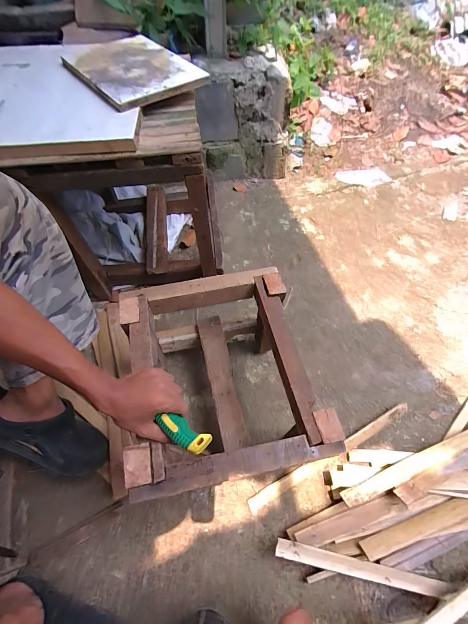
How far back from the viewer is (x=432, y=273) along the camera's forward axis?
106.9 centimetres

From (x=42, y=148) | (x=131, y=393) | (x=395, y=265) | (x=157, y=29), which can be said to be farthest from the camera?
(x=395, y=265)

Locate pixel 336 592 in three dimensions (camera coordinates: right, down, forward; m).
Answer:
(0.201, 0.553, 0.581)

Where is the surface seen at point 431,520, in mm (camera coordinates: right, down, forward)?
(402, 425, 605)

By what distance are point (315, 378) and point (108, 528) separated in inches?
24.22

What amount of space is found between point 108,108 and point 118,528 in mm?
863

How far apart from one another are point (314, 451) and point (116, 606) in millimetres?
513

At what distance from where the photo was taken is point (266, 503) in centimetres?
65.5

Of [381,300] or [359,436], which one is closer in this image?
[359,436]

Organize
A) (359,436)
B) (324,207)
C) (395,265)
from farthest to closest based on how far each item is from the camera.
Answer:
(324,207), (395,265), (359,436)

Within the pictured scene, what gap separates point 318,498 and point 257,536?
15.8 centimetres

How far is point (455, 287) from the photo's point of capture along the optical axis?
1031mm

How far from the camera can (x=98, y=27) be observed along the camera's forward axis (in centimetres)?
96.0

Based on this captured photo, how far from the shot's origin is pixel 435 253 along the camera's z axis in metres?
1.117

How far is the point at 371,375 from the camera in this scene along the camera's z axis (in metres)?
0.842

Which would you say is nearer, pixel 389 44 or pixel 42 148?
pixel 42 148

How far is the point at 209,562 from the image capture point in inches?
23.77

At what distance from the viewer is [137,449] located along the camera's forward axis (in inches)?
18.17

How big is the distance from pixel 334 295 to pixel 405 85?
1601 mm

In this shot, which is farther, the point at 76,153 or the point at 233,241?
the point at 233,241

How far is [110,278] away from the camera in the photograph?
0.927 metres

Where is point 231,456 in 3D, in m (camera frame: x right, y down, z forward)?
(-0.004, 0.225, 0.462)

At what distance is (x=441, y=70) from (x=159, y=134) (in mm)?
2379
